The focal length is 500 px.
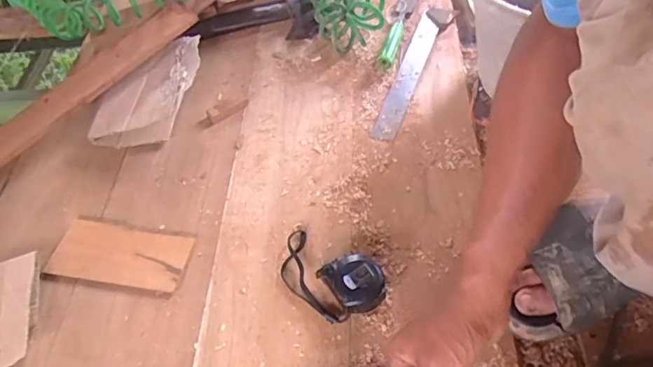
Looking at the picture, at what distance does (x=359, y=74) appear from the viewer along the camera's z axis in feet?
2.613

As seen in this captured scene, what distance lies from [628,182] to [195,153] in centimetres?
58.4

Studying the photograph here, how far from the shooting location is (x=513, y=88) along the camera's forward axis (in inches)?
15.37

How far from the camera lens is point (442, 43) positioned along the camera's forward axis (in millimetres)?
814

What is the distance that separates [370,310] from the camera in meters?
0.556

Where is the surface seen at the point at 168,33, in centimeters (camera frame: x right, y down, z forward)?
(-24.9, -23.6, 78.3)

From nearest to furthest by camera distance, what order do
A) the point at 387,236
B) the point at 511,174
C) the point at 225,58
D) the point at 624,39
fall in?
1. the point at 624,39
2. the point at 511,174
3. the point at 387,236
4. the point at 225,58

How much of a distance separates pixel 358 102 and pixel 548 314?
0.399m

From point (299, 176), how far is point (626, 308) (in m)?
0.412

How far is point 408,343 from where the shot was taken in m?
0.432

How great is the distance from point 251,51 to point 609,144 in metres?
0.712

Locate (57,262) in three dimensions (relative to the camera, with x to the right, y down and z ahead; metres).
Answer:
(-0.336, 0.100, 0.622)

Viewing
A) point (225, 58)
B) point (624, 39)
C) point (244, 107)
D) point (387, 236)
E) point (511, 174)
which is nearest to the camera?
point (624, 39)

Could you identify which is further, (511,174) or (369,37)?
(369,37)

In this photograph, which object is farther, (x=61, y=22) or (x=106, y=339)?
(x=61, y=22)

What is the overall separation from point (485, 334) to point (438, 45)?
0.531 metres

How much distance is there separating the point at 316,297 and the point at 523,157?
0.939 ft

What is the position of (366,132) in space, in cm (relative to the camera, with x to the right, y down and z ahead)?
(5.7, -7.5, 71.9)

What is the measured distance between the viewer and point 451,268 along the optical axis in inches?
22.55

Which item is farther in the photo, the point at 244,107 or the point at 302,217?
the point at 244,107

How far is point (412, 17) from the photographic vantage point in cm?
85.6

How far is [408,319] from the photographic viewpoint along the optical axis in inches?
18.01

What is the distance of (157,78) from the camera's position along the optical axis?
2.528 ft
